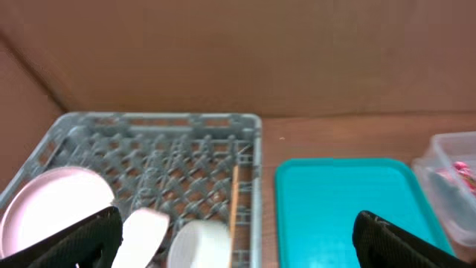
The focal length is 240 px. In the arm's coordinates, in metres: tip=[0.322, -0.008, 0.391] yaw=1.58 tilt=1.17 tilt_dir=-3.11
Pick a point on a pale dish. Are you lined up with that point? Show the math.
Pale dish: at (59, 211)
Going straight down, the gripper lands: below the picture
Offset right in the picture ≈ -0.303 m
Offset up in the picture ≈ 0.123 m
Picture right, in the arm's axes = (cos(yaw), sin(yaw)) = (cos(1.58), sin(1.58)) = (-0.009, 1.000)
Picture up, in the arm's axes = (-sin(yaw), cos(yaw)) = (-1.000, -0.009)
Move = offset right × picture right + offset up × picture up = -0.303 × (-0.009, 1.000) + 0.123 × (-1.000, -0.009) = (-0.120, -0.304) m
Goal = tip + move = (0.322, -0.008) + (-0.120, -0.304) = (0.202, -0.312) m
Length of the move = √((-0.120)² + (-0.304)²) = 0.327 m
Lined up (within 0.02 m)? 0.327 ≥ 0.02, so no
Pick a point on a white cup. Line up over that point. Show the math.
White cup: at (199, 242)
Going straight down, the gripper lands: below the picture
Offset right in the picture ≈ -0.067 m
Offset up in the picture ≈ 0.076 m
Picture right, in the arm's axes = (cos(yaw), sin(yaw)) = (cos(1.58), sin(1.58)) = (-0.009, 1.000)
Picture up, in the arm's axes = (-sin(yaw), cos(yaw)) = (-1.000, -0.009)
Move = offset right × picture right + offset up × picture up = -0.067 × (-0.009, 1.000) + 0.076 × (-1.000, -0.009) = (-0.075, -0.068) m
Goal = tip + move = (0.322, -0.008) + (-0.075, -0.068) = (0.247, -0.076) m
Length of the move = √((-0.075)² + (-0.068)²) = 0.101 m
Lined up to begin with (within 0.02 m)? 0.101 ≥ 0.02, so no
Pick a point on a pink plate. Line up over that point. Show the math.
Pink plate: at (44, 212)
Going straight down, the gripper lands: below the picture
Offset right in the picture ≈ -0.311 m
Offset up in the picture ≈ 0.113 m
Picture right, in the arm's axes = (cos(yaw), sin(yaw)) = (cos(1.58), sin(1.58)) = (-0.009, 1.000)
Picture up, in the arm's axes = (-sin(yaw), cos(yaw)) = (-1.000, -0.009)
Move = offset right × picture right + offset up × picture up = -0.311 × (-0.009, 1.000) + 0.113 × (-1.000, -0.009) = (-0.110, -0.312) m
Goal = tip + move = (0.322, -0.008) + (-0.110, -0.312) = (0.212, -0.320) m
Length of the move = √((-0.110)² + (-0.312)²) = 0.331 m
Lined up to begin with (within 0.02 m)? 0.331 ≥ 0.02, so no
